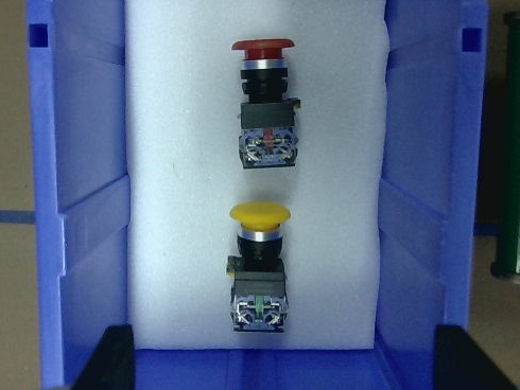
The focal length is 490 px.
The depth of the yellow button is 30.7 centimetres.
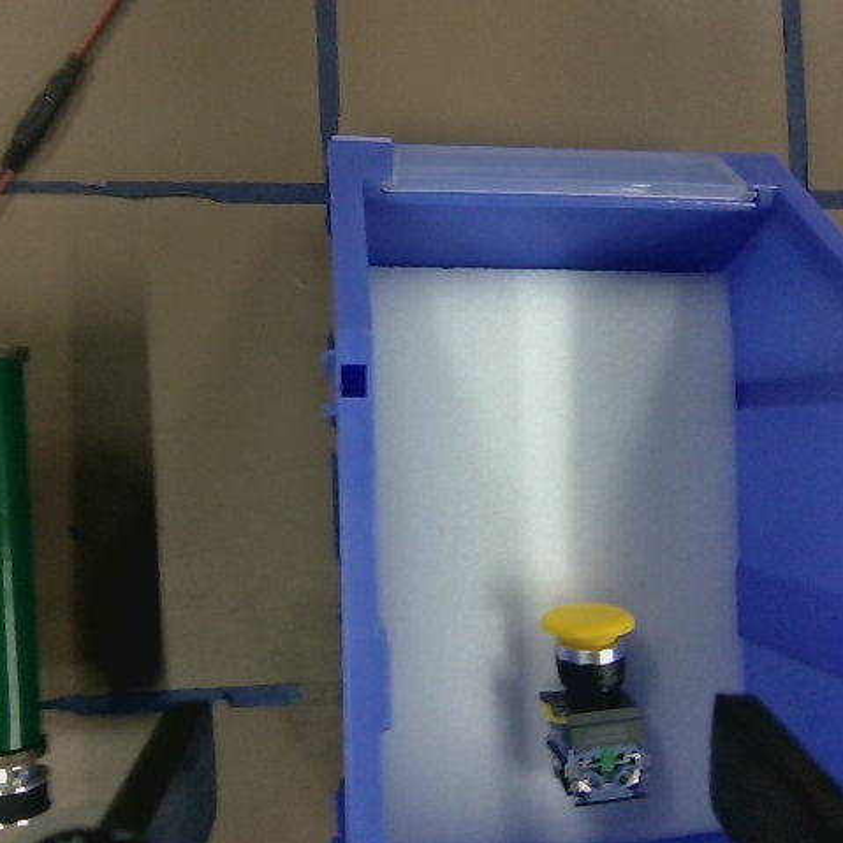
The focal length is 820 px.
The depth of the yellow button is 34.3 centimetres.
